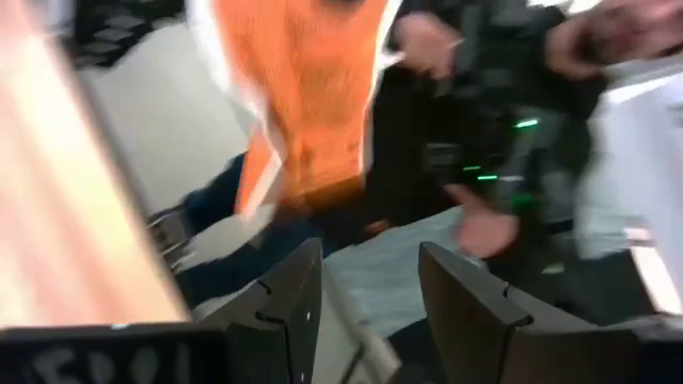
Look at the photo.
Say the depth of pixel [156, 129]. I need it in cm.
166.9
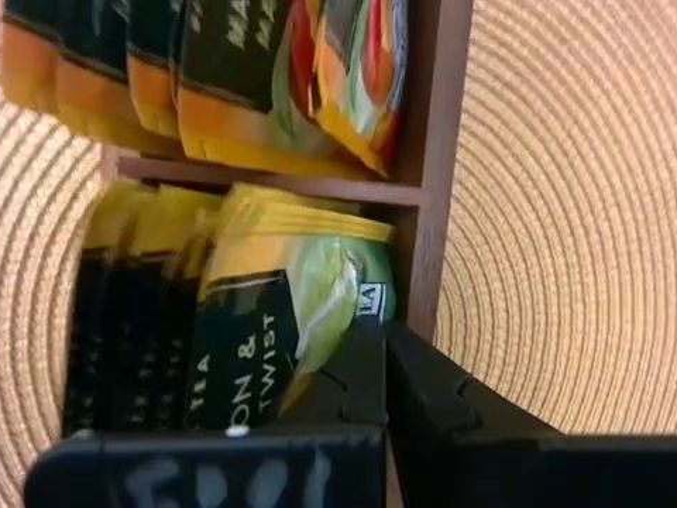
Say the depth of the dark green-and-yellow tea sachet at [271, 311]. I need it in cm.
8.9
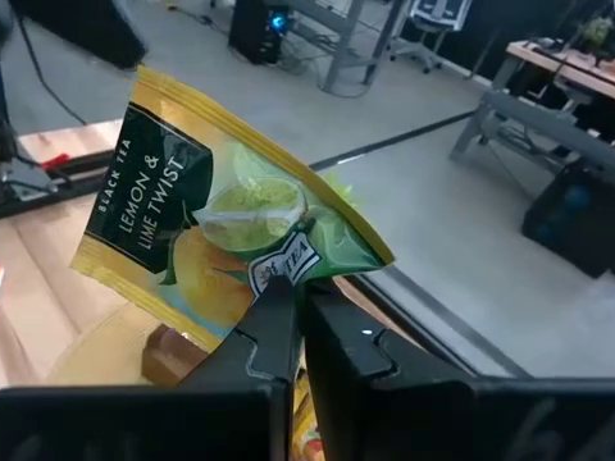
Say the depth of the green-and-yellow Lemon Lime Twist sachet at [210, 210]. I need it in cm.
10.9
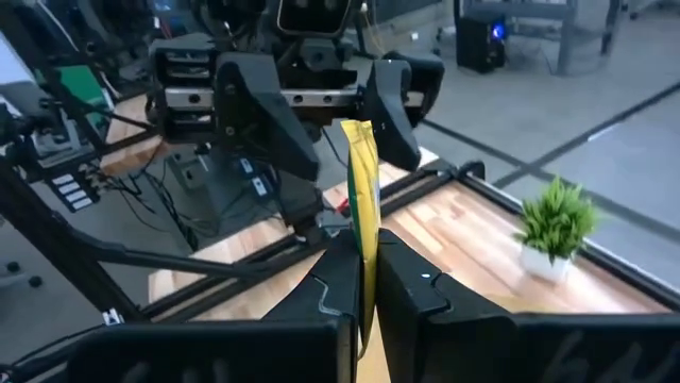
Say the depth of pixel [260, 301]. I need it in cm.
65.5
